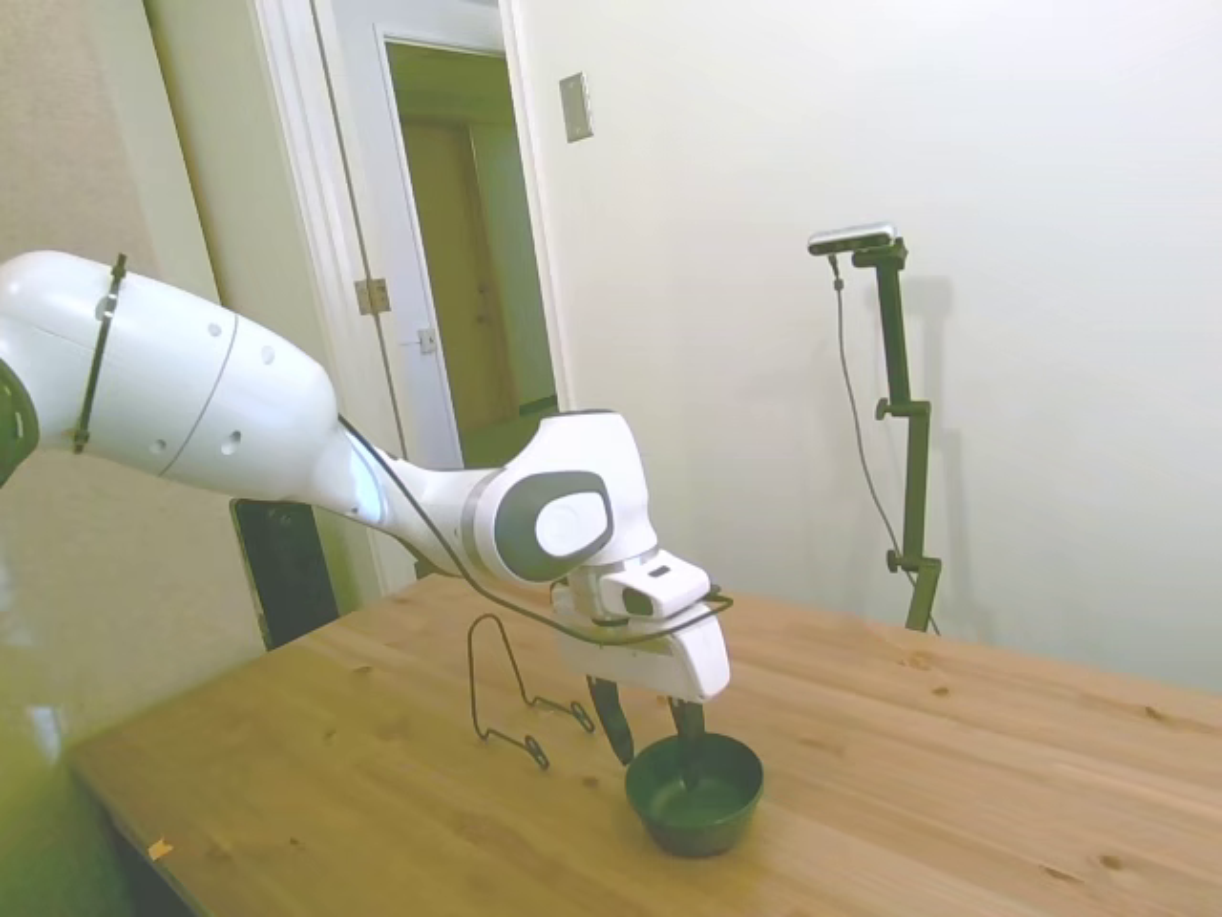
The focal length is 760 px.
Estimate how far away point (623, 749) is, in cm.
73.5
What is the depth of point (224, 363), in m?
0.433
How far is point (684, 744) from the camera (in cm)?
66.1
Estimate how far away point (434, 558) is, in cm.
65.1
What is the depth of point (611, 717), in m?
0.730
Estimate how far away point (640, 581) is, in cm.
63.0
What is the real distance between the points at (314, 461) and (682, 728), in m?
0.385
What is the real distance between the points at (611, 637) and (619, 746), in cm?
12.2
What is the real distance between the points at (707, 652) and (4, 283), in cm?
51.4
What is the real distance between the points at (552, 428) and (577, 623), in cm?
20.7
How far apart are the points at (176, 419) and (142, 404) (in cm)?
1.8
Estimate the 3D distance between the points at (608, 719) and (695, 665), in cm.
16.7
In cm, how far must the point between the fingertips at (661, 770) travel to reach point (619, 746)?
4.7
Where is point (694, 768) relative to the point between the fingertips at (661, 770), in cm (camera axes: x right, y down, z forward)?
2.6, -1.9, -4.3
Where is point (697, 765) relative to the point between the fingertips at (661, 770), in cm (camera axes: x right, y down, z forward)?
3.0, -2.1, -4.0
